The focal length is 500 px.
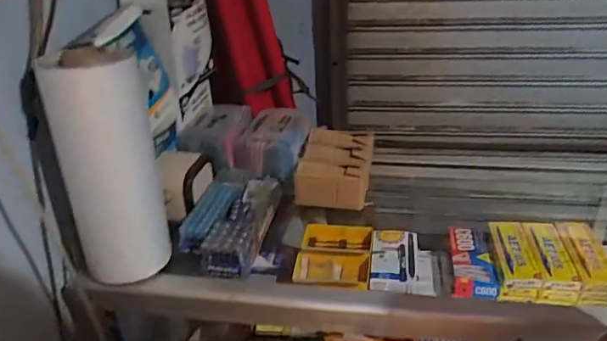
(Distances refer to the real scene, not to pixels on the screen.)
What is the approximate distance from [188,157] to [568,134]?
87.6 cm

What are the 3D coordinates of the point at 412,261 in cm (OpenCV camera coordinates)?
(18.6, 15.6, 85.2)

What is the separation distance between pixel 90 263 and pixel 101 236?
0.04m

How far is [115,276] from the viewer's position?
2.058ft

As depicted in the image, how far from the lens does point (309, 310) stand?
22.41 inches

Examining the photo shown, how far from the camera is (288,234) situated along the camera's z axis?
1.15m

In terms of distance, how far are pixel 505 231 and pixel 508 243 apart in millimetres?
33

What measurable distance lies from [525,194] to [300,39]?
0.67 m

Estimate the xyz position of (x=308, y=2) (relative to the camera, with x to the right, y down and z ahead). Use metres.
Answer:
(0.011, -0.351, 1.044)

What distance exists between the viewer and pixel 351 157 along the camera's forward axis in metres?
0.74

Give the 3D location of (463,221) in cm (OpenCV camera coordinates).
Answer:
(40.9, 13.1, 127.1)

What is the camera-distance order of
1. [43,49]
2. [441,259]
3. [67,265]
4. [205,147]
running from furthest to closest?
[441,259] → [205,147] → [67,265] → [43,49]

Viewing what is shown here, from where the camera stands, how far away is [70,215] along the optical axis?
0.58 m

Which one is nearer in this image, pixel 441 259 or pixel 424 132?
pixel 441 259

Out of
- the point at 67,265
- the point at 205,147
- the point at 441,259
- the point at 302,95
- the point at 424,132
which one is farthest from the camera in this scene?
the point at 424,132

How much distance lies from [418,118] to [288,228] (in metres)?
0.40

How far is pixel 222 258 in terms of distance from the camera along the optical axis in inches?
22.76

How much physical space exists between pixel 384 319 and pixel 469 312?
94 mm

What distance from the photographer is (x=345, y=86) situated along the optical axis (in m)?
1.14

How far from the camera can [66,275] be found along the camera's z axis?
61.8 cm

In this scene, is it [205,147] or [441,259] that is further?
[441,259]

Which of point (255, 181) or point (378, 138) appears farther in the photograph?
point (378, 138)

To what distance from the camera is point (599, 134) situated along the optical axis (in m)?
1.11
